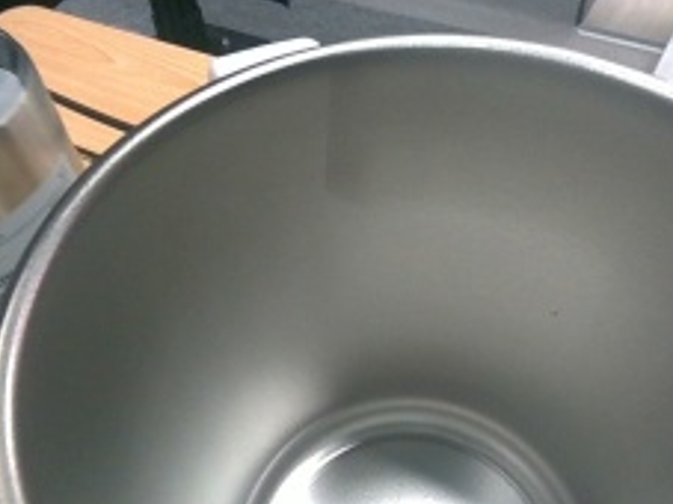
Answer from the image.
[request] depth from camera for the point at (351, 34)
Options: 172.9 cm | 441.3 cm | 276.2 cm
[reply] 172.9 cm
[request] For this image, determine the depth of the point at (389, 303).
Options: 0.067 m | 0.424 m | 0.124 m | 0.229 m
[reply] 0.124 m
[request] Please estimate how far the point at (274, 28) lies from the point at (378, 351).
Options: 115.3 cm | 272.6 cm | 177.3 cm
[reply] 177.3 cm
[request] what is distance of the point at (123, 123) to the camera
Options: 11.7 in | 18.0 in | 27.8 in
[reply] 18.0 in
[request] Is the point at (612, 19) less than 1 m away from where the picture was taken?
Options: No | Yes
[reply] No
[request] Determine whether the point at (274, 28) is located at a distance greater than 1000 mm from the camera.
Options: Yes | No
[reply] Yes
